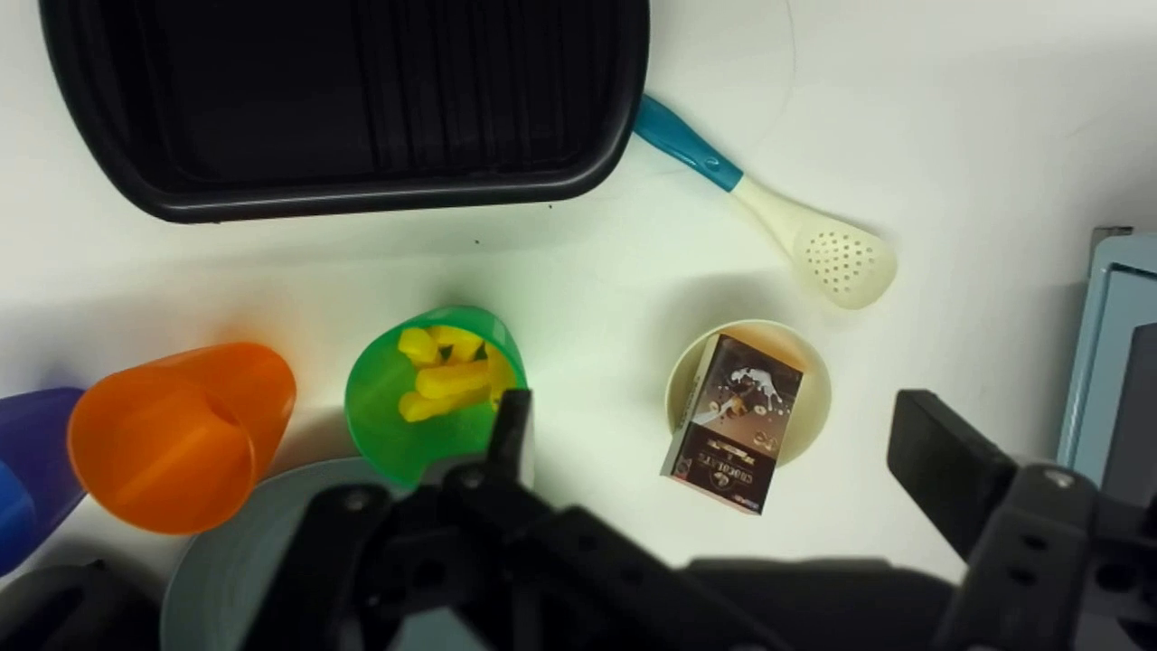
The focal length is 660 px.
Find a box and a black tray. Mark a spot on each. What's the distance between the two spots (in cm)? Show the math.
Box: at (740, 419), depth ~ 30.7 cm
Black tray: at (361, 203), depth ~ 30.1 cm
Gap in the image plane ~ 20.0 cm
Depth gap = 30.7 - 30.1 = 0.6 cm
Straight-line distance = sqrt(gap in the image plane**2 + depth gap**2) = sqrt(20.0**2 + 0.6**2) = 20.0 cm
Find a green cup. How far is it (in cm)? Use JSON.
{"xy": [426, 397], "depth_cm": 31.3}
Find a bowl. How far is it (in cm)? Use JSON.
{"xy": [814, 410], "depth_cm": 33.0}
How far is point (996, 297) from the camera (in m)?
0.347
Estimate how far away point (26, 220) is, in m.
0.328
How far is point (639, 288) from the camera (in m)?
0.342
